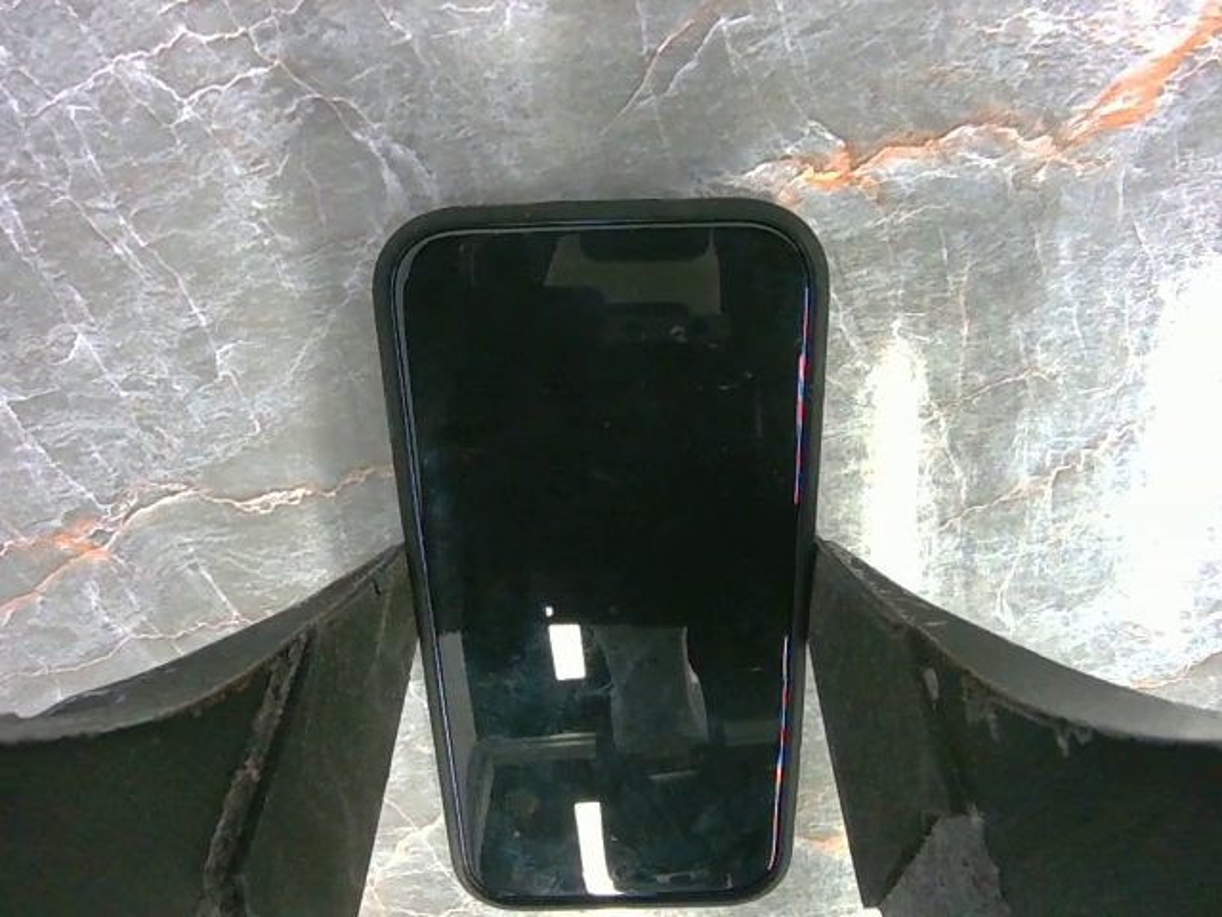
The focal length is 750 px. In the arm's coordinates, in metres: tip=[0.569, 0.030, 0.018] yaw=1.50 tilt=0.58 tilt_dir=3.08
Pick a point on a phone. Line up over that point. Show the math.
Phone: pixel (602, 440)
Spot straight below the gripper: (613, 554)
Error right in the picture ≈ -0.002 m
Error up in the picture ≈ 0.026 m
Picture right, in the arm's axes = (cos(yaw), sin(yaw)) = (cos(1.50), sin(1.50)) = (0.071, 0.997)
Picture up, in the arm's axes = (-sin(yaw), cos(yaw)) = (-0.997, 0.071)
Move = error right × picture right + error up × picture up = -0.002 × (0.071, 0.997) + 0.026 × (-0.997, 0.071) = (-0.026, 0.000) m
Goal = tip + move = (0.569, 0.030) + (-0.026, 0.000) = (0.543, 0.030) m
Distance to move = √((-0.026)² + 0.000²) = 0.026 m
Lined up before moving (within 0.02 m)? 0.026 ≥ 0.02, so no
